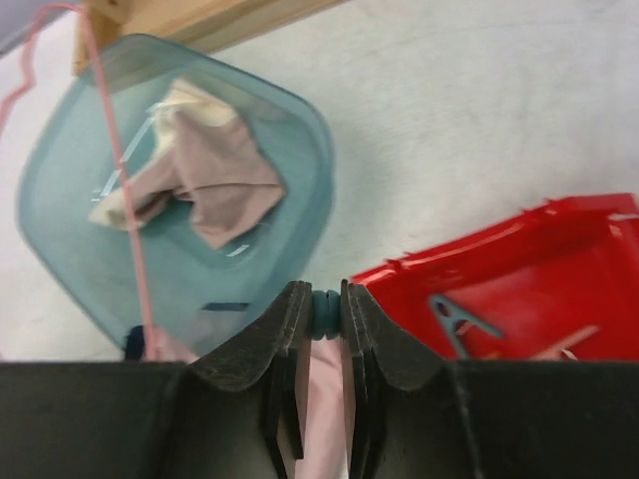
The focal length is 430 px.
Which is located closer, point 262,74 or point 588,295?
point 588,295

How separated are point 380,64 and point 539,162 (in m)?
0.168

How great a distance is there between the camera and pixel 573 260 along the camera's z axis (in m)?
0.282

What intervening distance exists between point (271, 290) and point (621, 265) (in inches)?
8.78

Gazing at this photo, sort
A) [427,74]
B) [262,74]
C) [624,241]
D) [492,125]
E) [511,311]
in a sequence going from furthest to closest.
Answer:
[262,74] → [427,74] → [492,125] → [511,311] → [624,241]

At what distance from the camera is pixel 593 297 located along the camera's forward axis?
0.274 m

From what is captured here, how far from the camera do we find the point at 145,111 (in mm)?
522

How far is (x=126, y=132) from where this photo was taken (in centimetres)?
52.6

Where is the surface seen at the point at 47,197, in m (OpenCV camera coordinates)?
(-0.302, -0.047, 0.477)

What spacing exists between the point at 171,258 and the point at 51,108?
36.0cm

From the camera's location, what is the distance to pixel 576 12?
0.319m

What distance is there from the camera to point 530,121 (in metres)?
0.322

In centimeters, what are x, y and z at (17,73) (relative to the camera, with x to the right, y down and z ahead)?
(-49.3, -27.2, 69.9)

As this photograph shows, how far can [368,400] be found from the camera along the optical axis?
0.221ft

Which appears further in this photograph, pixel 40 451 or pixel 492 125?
pixel 492 125

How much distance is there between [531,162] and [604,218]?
0.082m

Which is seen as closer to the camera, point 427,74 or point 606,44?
point 606,44

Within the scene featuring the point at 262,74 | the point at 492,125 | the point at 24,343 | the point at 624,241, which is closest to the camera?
the point at 624,241

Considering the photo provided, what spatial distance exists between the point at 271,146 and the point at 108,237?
234 mm

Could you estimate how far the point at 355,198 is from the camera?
0.380 metres

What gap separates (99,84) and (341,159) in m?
0.299

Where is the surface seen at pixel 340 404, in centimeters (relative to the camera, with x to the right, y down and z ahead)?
(1.6, 12.7, 33.0)

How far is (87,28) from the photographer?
53.1cm
